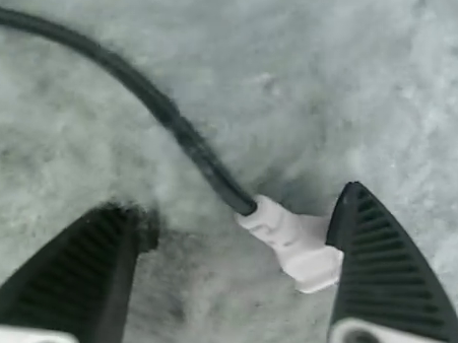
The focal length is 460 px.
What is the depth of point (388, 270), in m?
0.093
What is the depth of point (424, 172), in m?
0.140
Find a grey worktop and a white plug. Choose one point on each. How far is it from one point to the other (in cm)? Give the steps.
Grey worktop: at (379, 26), depth ≈ 11.2 cm
White plug: at (293, 243), depth ≈ 12.3 cm
Difference in the image plane ≈ 5.9 cm
Depth difference = 12.3 - 11.2 = 1.1 cm
Distance = sqrt(difference in the image plane^2 + depth difference^2) = sqrt(5.9^2 + 1.1^2) = 6.0 cm
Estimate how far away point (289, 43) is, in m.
0.108
